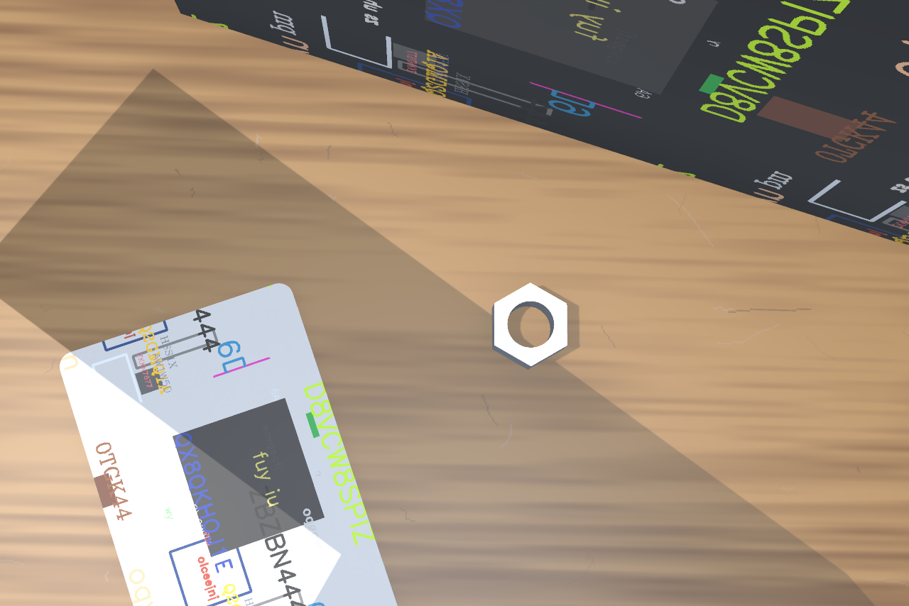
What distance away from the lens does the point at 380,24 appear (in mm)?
284

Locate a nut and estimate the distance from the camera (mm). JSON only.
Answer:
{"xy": [540, 303], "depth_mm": 306}

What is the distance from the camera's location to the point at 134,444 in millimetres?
307

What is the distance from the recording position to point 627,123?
296 millimetres

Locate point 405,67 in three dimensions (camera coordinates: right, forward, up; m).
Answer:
(-0.011, 0.307, 0.052)

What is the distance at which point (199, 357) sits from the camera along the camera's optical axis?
31.0 cm

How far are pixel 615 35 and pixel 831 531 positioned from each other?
128 mm

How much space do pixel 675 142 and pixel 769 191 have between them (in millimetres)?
28

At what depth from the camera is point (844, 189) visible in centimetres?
29.3

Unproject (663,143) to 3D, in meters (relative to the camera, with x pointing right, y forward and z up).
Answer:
(0.045, 0.302, 0.035)

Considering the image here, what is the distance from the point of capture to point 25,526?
30.4 centimetres

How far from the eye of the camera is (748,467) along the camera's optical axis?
31.1 cm

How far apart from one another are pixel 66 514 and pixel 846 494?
0.173 metres

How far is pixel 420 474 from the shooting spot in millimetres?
309

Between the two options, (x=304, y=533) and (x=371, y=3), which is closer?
(x=371, y=3)

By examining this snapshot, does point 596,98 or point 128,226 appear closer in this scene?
point 596,98
